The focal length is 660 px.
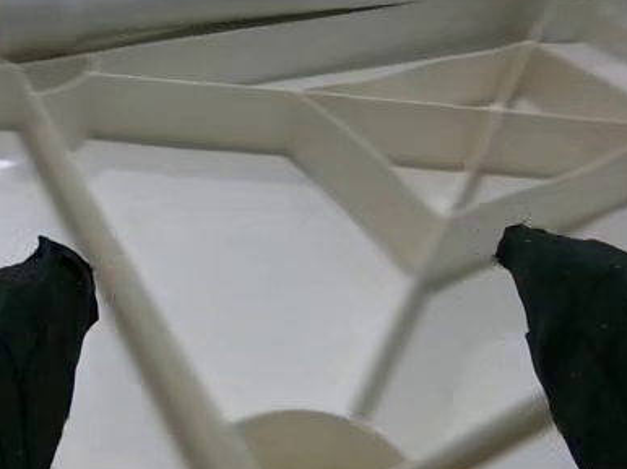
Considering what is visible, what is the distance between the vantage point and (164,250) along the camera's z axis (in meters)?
0.235

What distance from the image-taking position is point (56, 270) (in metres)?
0.089

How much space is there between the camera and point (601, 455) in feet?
0.277

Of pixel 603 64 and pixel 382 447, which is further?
pixel 603 64

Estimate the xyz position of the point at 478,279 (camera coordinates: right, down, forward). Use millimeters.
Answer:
(59, 16, 245)

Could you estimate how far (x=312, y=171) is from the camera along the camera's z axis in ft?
0.927

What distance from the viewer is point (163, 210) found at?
254mm

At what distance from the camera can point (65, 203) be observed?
244 millimetres

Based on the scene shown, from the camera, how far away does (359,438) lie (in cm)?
16.8

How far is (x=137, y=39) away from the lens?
31.0cm

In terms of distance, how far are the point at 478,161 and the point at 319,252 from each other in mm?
96

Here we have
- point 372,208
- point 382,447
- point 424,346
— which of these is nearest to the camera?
point 382,447

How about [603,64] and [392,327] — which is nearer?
[392,327]

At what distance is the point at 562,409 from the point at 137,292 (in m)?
0.136

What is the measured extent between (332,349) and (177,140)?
0.127 meters

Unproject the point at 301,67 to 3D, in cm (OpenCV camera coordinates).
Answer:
(-0.7, -9.1, 35.4)

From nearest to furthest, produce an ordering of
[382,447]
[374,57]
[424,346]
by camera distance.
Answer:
[382,447]
[424,346]
[374,57]

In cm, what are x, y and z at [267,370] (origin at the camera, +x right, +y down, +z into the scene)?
(-1.4, 4.1, 19.9)

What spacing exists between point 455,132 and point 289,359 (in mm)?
148

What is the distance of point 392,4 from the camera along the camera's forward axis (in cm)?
37.9

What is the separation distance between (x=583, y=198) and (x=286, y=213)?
12.6 cm

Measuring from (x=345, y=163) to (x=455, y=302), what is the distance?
3.05 inches

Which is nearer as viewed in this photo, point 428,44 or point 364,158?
point 364,158
